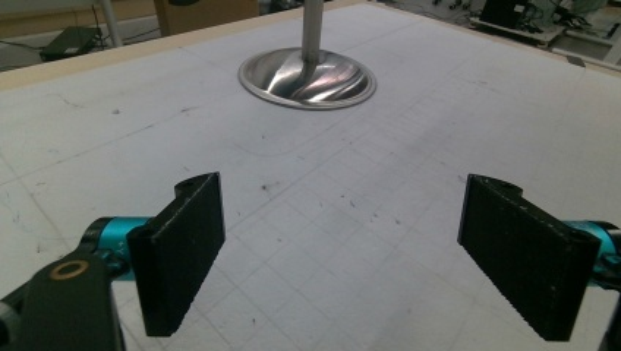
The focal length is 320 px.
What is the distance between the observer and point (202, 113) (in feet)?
0.92

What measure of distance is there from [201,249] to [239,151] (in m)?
0.16

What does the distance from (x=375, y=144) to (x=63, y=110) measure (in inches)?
10.34

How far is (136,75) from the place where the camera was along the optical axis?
0.32 m

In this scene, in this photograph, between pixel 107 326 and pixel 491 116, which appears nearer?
pixel 107 326

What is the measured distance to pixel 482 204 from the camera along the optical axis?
0.09 m

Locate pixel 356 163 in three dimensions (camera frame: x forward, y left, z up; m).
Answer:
(0.247, -0.036, 0.010)

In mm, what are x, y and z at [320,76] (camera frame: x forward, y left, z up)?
(337, -10, 105)

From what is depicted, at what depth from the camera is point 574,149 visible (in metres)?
0.30

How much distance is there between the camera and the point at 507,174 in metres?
0.26

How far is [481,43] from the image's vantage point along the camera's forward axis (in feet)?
1.78

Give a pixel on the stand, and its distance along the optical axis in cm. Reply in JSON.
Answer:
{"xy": [308, 72], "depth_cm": 33.9}

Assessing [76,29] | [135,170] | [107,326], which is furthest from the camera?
[76,29]

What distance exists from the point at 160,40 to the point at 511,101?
1.416 ft

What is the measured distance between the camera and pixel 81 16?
5.543ft

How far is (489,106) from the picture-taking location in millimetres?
352

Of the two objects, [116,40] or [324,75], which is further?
[116,40]

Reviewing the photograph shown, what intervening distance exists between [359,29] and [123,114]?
15.59 inches
